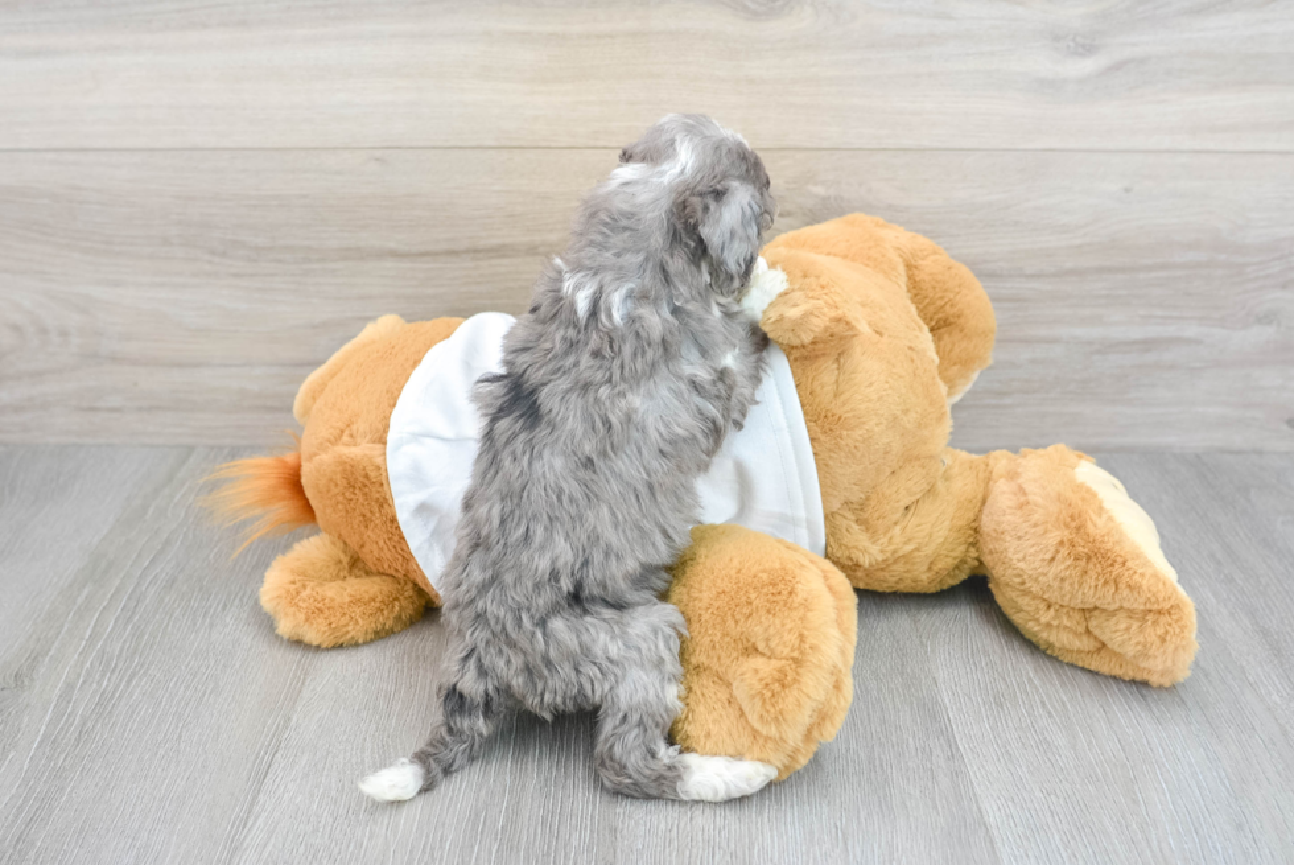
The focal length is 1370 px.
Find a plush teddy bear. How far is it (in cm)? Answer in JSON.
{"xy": [758, 499], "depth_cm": 74.1}
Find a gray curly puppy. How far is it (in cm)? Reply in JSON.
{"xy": [604, 469], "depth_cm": 67.2}
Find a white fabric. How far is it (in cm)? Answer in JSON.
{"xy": [450, 436], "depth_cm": 76.5}
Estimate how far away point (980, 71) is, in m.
0.863
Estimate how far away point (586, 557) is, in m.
0.674
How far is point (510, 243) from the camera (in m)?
0.919
